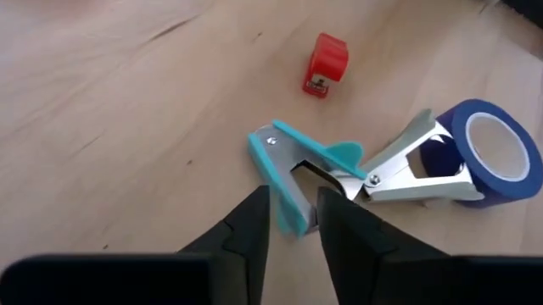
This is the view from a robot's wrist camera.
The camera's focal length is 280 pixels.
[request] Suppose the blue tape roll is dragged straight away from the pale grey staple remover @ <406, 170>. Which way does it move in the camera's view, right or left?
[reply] right
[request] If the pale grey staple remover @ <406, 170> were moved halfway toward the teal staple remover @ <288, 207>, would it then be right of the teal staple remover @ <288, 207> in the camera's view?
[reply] yes
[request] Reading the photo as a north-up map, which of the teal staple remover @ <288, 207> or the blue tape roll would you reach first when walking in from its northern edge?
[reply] the blue tape roll
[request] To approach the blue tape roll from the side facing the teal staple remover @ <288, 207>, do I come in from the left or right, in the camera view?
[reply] left
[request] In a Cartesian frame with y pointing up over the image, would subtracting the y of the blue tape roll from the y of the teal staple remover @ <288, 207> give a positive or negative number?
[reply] negative
